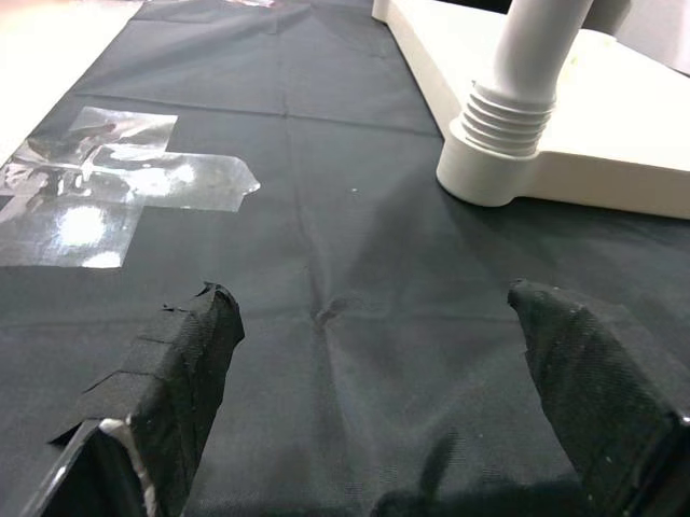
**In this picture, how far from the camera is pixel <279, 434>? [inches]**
Maybe 5.3 inches.

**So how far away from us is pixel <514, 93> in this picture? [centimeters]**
Around 22.0 centimeters.

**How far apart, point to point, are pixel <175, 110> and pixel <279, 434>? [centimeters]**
Straight line: 23.9 centimeters.

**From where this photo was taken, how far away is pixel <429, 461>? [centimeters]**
Maybe 13.6 centimeters.

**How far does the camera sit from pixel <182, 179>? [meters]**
Looks like 0.234 meters.

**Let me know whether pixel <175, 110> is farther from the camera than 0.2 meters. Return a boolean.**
True

